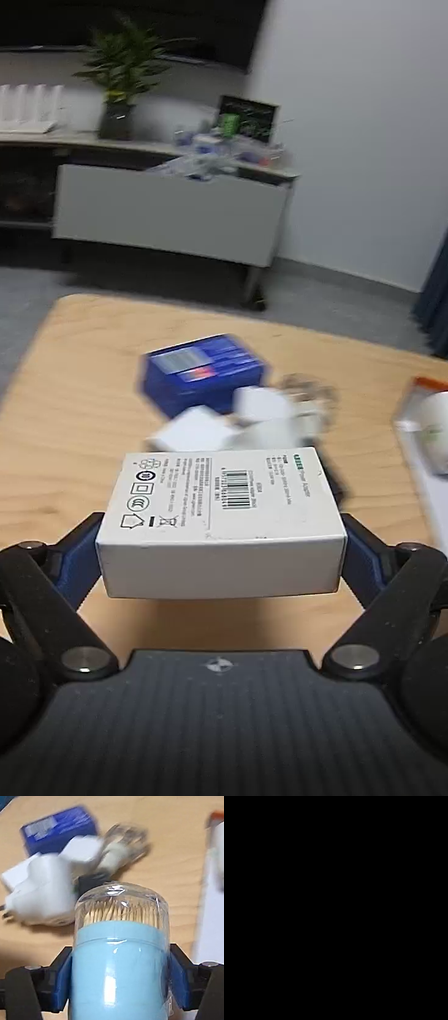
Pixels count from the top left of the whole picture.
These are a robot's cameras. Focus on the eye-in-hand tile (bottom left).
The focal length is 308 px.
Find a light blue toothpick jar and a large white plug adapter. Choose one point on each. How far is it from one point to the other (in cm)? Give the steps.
Light blue toothpick jar: at (118, 978), depth ≈ 10.4 cm
Large white plug adapter: at (43, 894), depth ≈ 25.3 cm
Difference across the image ≈ 6.8 cm
Depth difference = 25.3 - 10.4 = 14.9 cm
Straight-line distance = √(difference across the image² + depth difference²) = √(6.8² + 14.9²) = 16.4 cm
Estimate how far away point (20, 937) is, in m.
0.28
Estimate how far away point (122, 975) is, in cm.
10.4
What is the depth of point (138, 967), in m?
0.11
